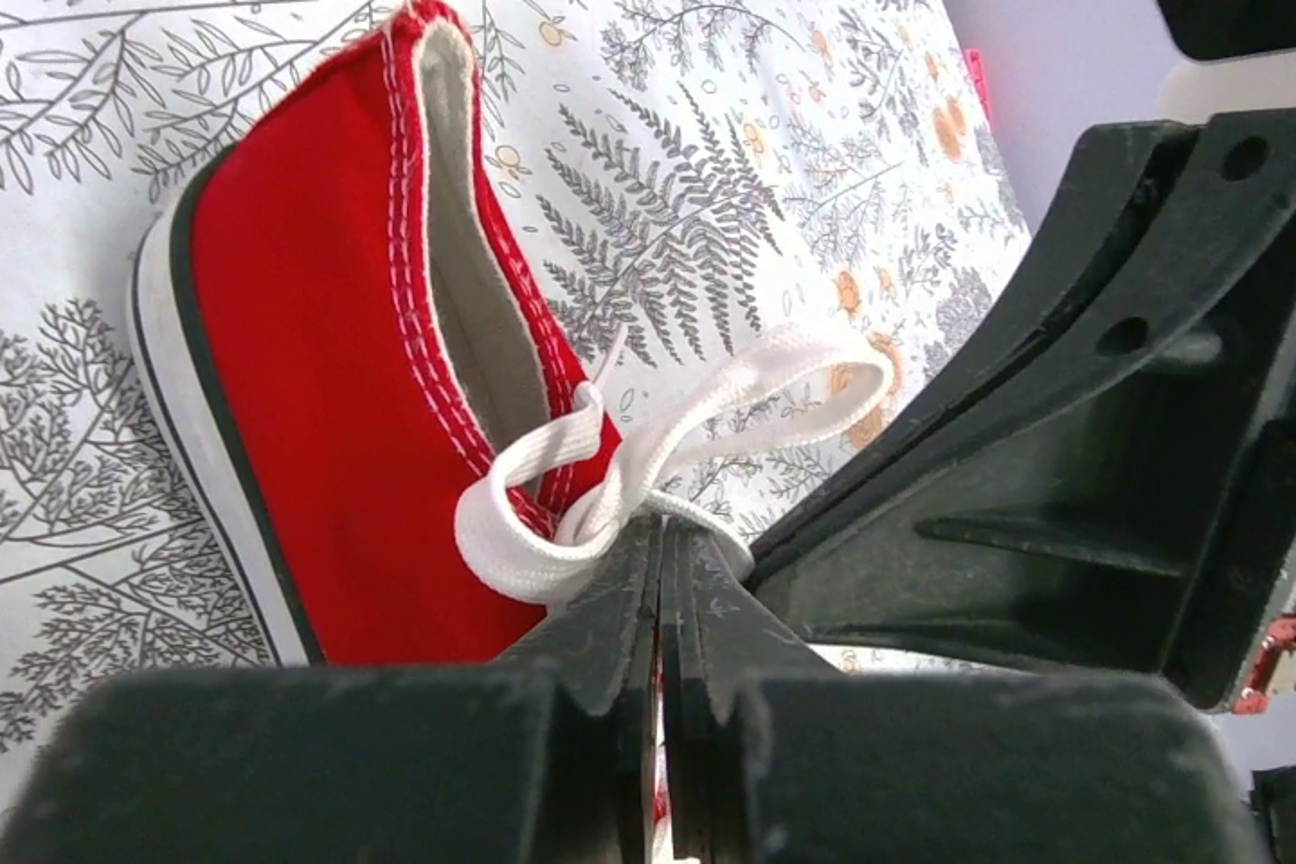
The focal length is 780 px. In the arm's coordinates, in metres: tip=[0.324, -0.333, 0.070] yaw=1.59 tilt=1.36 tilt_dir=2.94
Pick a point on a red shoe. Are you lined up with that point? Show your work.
Red shoe: pixel (357, 355)
Going straight down, the gripper lands at: (496, 582)
Offset right in the image ≈ -0.063 m
Offset up in the image ≈ 0.016 m
Image right, in the arm's axes = (cos(yaw), sin(yaw)) = (cos(1.59), sin(1.59)) = (-0.019, 1.000)
Image up, in the arm's axes = (-sin(yaw), cos(yaw)) = (-1.000, -0.019)
Move = offset right × image right + offset up × image up = -0.063 × (-0.019, 1.000) + 0.016 × (-1.000, -0.019) = (-0.015, -0.063) m
New position = tip + move = (0.324, -0.333) + (-0.015, -0.063) = (0.309, -0.396) m
Length of the move = √((-0.015)² + (-0.063)²) = 0.065 m
Lined up (within 0.02 m)? 0.065 ≥ 0.02, so no
